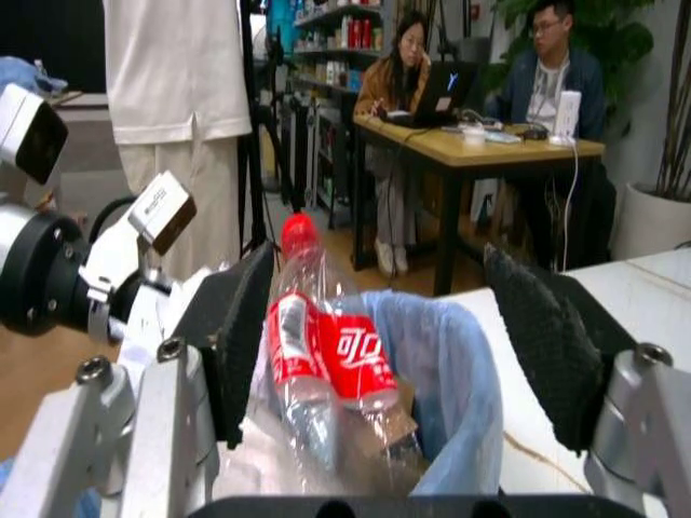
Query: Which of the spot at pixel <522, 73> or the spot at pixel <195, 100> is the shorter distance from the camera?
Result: The spot at pixel <195, 100>, I think.
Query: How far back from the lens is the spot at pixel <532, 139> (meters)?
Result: Roughly 1.52 meters.
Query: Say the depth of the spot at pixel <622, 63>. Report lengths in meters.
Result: I'd estimate 2.09 meters.
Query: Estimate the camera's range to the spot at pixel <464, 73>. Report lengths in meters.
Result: 1.70 meters from the camera.
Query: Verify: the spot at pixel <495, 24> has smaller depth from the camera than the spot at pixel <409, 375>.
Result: No
